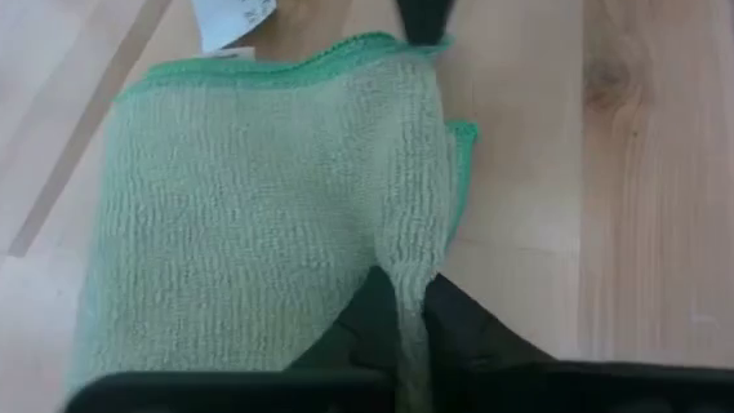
The towel seen at (265, 223) is how far from the camera? (in centimetres)
11.9cm
Find the real distance, not the image one, between the towel seen at (265, 223) and the spot at pixel (252, 328). (in centimetres)
2.9cm
Tell me the distance between the camera and the spot at pixel (352, 50). (in centimetres)
13.3cm
Any idea how far the spot at pixel (283, 101) is from the spot at pixel (352, 50)? (in centimetres)
2.8cm
Find the distance between the spot at pixel (185, 327) and the camera. (in centimetres)
10.8cm
Estimate how far from the lens the spot at pixel (252, 328) is. (in centimetres)
10.7cm
How far is the spot at pixel (462, 267) from the spot at pixel (185, 327)? (in centimetres)
7.8cm
I want to know how far the spot at pixel (139, 155) is from the camera. (in centimetres)
12.8cm
